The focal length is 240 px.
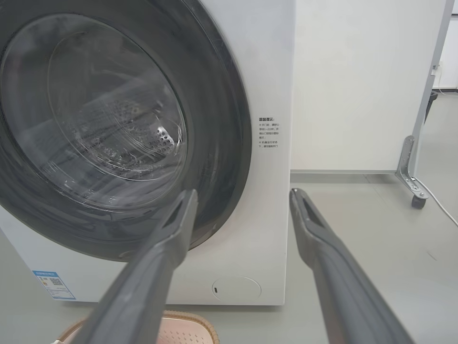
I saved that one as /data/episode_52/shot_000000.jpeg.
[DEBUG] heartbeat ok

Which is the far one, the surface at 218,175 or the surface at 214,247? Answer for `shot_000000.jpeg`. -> The surface at 214,247.
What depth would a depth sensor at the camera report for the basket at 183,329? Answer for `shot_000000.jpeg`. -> 16.9 inches.
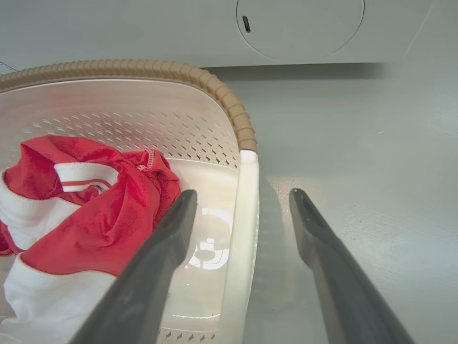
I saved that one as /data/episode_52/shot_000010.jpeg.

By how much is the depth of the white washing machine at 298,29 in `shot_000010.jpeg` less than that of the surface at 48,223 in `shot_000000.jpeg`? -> 8.8 inches.
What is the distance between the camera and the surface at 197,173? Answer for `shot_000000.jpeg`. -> 14.8 inches.
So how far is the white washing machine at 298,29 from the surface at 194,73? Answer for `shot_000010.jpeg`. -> 5.6 inches.
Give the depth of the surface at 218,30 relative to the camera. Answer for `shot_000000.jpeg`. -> 11.7 inches.
